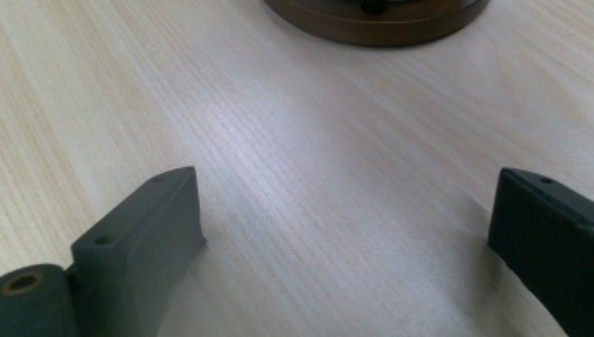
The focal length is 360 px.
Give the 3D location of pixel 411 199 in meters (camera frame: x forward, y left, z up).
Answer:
(0.106, -0.034, -0.009)

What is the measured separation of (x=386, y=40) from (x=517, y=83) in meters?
0.049

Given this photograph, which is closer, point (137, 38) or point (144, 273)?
point (144, 273)

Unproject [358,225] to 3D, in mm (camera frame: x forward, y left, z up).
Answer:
(103, -18, -16)

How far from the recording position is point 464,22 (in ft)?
0.441

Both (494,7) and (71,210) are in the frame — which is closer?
(71,210)

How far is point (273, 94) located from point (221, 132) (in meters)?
0.023

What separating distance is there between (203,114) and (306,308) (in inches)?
2.82

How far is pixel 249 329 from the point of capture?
0.092 m

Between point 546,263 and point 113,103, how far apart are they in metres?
0.136

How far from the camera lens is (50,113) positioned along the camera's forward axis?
0.128m

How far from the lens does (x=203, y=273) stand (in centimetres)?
10.0

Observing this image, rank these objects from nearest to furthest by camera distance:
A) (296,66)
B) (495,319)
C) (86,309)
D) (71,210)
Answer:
(86,309)
(495,319)
(71,210)
(296,66)

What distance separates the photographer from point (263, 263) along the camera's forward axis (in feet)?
0.328

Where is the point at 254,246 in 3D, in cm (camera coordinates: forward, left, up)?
(10.2, 1.2, -2.2)

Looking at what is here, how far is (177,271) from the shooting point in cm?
8.1

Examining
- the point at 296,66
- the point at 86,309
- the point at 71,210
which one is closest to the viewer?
the point at 86,309

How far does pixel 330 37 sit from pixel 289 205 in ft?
0.221

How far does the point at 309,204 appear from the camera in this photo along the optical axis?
0.107m

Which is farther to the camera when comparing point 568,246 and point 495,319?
point 495,319

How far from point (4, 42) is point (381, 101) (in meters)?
0.149

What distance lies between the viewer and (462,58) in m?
0.131

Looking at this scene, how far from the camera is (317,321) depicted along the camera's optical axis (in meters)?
0.092
